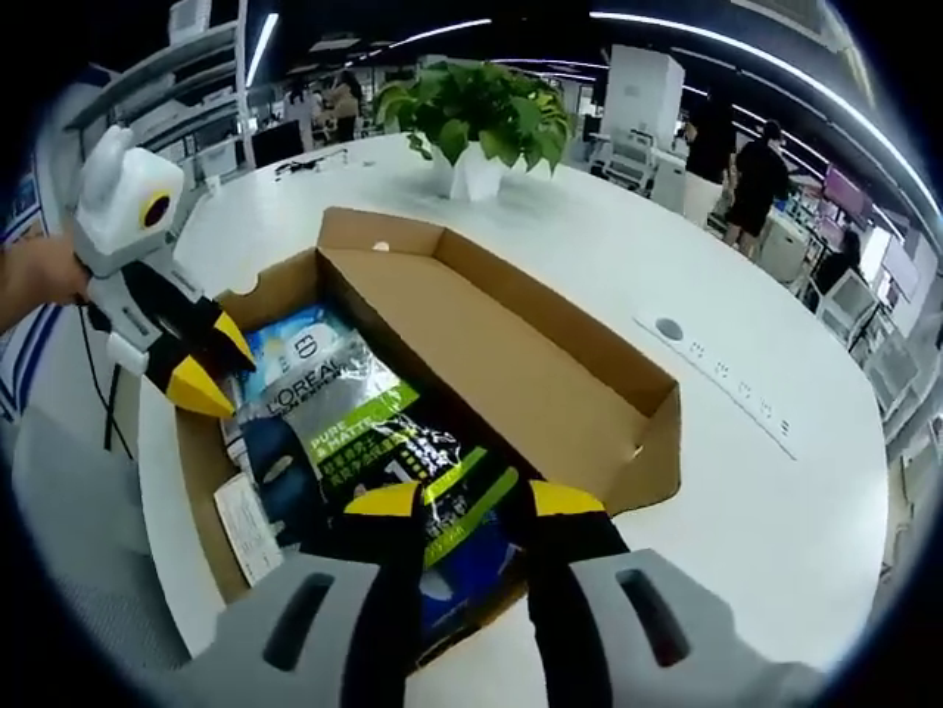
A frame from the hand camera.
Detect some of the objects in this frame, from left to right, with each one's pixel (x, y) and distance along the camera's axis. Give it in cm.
computer monitor: [280, 142], 171.5 cm
green potted plant: [476, 121], 41.0 cm
brown cardboard box: [570, 396], 20.1 cm
white office chair: [629, 162], 230.9 cm

